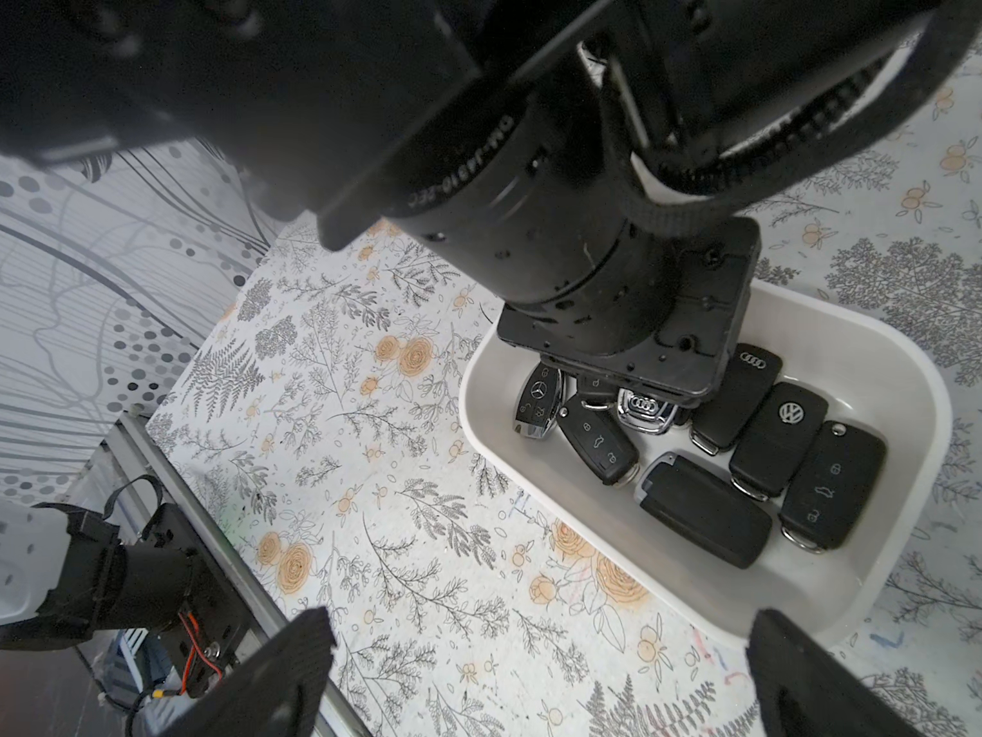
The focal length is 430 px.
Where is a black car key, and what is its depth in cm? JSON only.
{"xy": [835, 478], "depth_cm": 23.4}
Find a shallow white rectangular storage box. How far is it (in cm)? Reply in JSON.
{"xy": [843, 352], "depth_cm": 23.6}
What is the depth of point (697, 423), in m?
0.274
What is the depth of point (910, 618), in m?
0.217
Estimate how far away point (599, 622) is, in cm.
27.1
